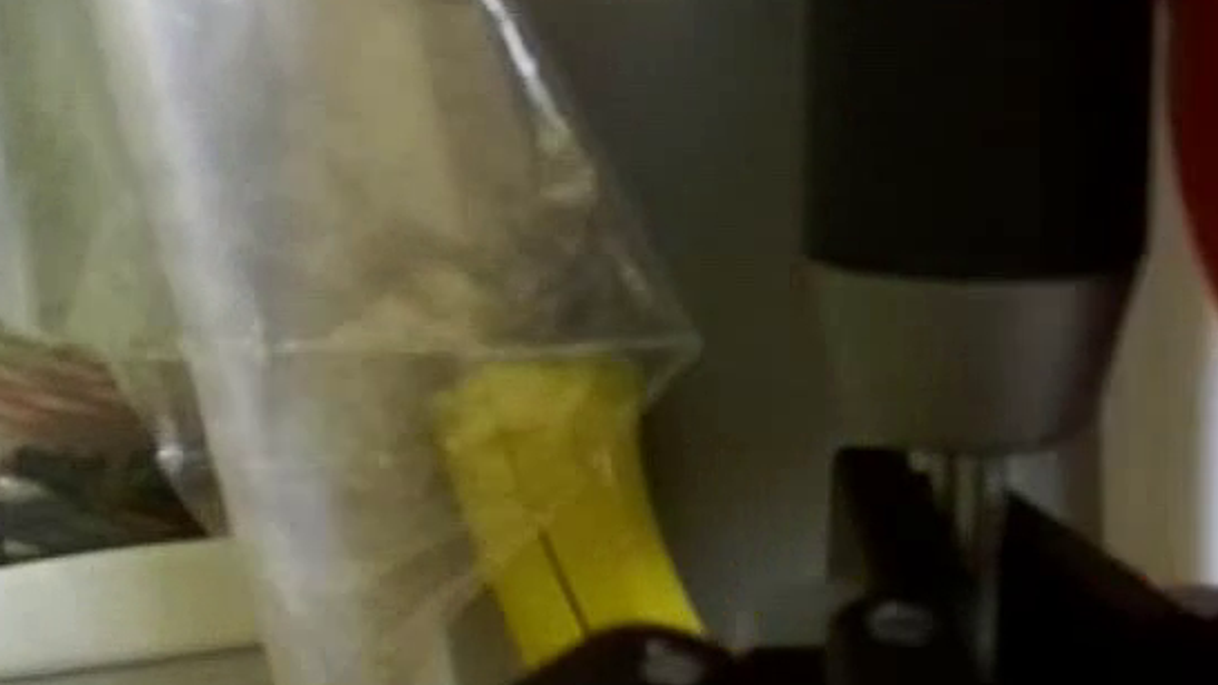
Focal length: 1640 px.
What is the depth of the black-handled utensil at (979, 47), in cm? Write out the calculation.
Physical size ≈ 2.9 cm
Endpoints: (803, 38), (1153, 56)
Apparent size = √((1153 - 803)² + (56 - 38)²) = 350 px
Depth = focal length × physical size / apparent size = 1640 × 2.9 / 350 = 13.6 cm
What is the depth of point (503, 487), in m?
0.184
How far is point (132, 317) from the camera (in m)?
0.195
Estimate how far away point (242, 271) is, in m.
0.174
